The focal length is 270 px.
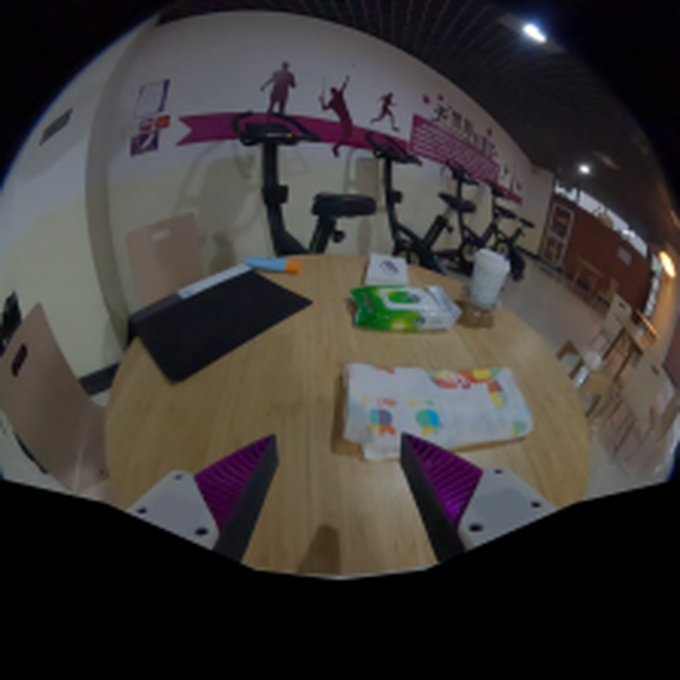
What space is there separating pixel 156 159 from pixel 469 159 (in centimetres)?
382.7

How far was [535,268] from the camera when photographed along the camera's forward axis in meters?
4.64

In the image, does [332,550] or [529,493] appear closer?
[529,493]

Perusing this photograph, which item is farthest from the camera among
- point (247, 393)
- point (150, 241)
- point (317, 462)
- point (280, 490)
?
point (150, 241)

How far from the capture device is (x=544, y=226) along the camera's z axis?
4.88 meters

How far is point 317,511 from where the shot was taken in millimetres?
224

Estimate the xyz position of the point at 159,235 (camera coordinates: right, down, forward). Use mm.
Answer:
(-827, -474, 932)

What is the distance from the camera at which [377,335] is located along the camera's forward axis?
47.7 centimetres

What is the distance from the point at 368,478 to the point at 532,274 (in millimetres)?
5642

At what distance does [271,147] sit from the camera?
123.3 cm

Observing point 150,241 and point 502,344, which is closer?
point 502,344

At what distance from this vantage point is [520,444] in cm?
29.7

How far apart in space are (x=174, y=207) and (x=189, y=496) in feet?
6.38

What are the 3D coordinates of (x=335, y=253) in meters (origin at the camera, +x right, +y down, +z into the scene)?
(-0.048, -0.832, 2.497)

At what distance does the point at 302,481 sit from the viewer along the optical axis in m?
0.25

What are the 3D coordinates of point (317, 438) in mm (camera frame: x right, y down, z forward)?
(-27, 117, 296)

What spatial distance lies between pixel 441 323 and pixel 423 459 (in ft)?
1.40

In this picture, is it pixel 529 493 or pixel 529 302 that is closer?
pixel 529 493

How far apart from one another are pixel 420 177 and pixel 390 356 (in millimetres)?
2949

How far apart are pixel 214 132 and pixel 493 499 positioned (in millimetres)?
2049

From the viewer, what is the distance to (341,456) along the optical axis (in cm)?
28.0

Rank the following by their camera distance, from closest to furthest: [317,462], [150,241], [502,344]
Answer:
[317,462], [502,344], [150,241]

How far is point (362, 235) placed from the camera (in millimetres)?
2563
